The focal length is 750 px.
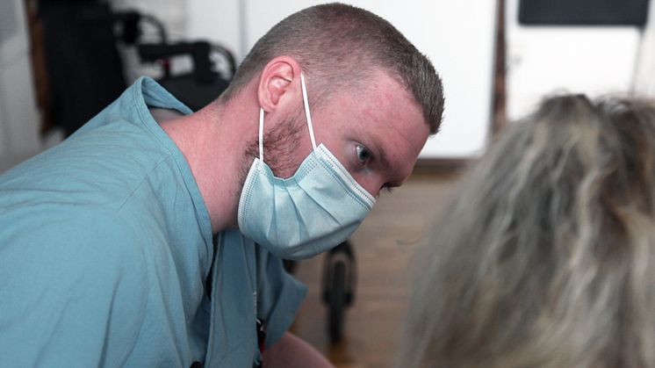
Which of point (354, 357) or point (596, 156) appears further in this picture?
point (354, 357)

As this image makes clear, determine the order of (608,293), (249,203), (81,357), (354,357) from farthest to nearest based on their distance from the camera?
(354,357), (249,203), (81,357), (608,293)

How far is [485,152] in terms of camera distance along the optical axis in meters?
0.55

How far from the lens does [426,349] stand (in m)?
0.53

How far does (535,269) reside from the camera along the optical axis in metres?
0.49

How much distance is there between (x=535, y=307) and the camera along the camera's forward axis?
1.59 ft

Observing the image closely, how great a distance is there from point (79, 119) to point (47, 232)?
2.07 meters

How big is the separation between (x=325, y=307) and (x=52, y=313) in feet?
6.32

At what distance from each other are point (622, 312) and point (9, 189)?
0.68m

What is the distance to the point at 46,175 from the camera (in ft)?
2.87

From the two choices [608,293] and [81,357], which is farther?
[81,357]

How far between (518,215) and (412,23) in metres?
3.45

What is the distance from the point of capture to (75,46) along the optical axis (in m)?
2.73

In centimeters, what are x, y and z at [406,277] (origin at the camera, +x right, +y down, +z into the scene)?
(6, 8, 61)

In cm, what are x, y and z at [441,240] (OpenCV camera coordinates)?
(8, 4, 55)

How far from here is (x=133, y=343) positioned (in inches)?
33.3

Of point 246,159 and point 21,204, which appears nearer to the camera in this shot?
point 21,204

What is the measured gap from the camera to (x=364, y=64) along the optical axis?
3.51 feet

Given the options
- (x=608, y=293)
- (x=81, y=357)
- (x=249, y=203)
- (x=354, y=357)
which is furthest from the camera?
(x=354, y=357)

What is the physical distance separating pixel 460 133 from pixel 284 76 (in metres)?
3.14

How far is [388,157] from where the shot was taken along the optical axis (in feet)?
3.56

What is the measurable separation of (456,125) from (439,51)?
0.43 metres

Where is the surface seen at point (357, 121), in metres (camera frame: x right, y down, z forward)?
(0.04, -0.09, 1.06)
